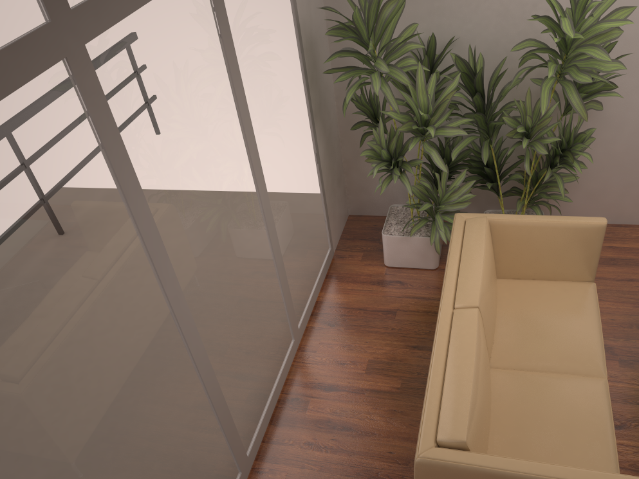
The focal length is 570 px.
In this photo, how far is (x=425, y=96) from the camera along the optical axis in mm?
3447

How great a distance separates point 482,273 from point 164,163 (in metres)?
1.74

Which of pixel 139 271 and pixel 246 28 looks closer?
pixel 139 271

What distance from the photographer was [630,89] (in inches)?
155

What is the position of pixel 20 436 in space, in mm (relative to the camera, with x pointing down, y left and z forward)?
(556, 846, 1547)

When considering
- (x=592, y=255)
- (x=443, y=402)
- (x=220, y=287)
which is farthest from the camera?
(x=592, y=255)

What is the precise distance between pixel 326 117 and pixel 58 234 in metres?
2.91

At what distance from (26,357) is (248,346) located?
158 cm

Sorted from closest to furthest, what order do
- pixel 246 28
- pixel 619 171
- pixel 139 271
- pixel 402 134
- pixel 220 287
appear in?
pixel 139 271, pixel 220 287, pixel 246 28, pixel 402 134, pixel 619 171

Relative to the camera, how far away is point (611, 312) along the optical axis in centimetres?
379

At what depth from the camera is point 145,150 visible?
6.92 ft

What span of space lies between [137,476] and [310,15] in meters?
3.03

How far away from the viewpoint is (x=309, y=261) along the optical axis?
4074 millimetres

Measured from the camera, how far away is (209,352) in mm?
2633

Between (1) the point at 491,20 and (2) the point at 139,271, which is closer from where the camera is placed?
(2) the point at 139,271

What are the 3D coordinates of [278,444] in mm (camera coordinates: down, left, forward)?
(1224, 243, 3289)

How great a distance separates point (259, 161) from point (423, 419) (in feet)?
5.21

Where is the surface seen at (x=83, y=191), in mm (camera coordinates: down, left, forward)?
(-148, 738, 1790)

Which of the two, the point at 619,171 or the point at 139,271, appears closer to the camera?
the point at 139,271

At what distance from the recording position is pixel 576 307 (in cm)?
329

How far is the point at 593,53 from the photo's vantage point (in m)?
3.06

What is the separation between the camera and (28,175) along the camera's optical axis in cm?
158

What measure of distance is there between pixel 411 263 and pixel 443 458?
230 centimetres
